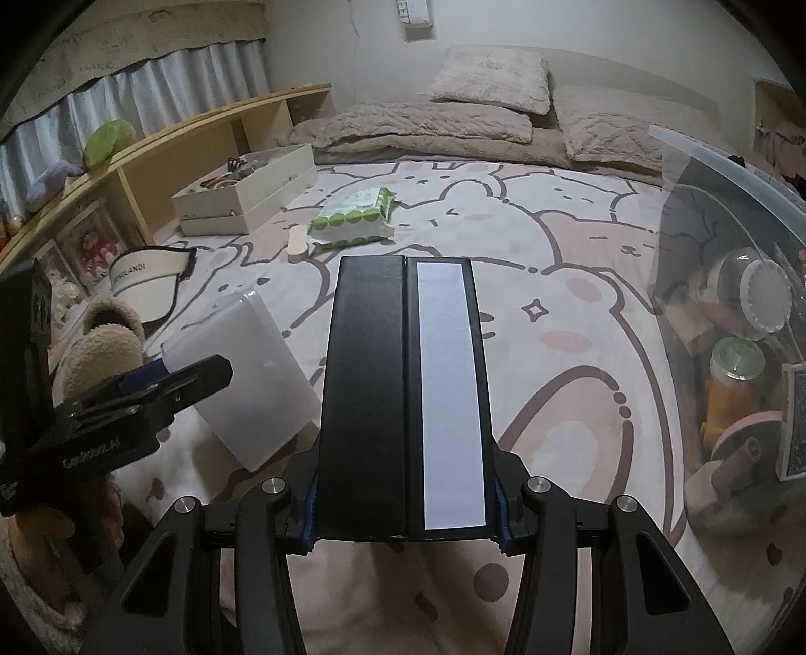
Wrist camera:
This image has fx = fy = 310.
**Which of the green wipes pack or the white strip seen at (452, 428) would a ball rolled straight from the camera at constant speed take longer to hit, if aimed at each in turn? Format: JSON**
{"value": "the green wipes pack"}

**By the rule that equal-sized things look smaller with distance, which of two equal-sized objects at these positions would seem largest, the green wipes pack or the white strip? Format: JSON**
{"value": "the white strip"}

